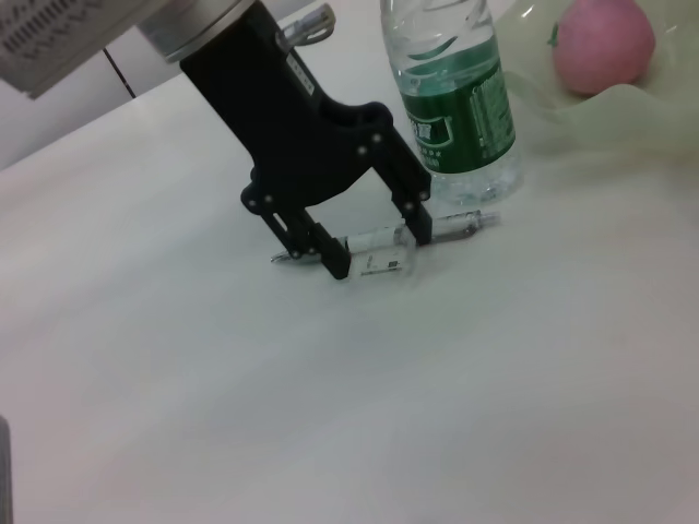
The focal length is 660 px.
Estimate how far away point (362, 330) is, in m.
0.370
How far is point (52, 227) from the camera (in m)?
0.602
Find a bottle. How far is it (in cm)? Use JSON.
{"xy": [440, 40], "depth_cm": 35.0}
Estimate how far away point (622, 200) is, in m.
0.378
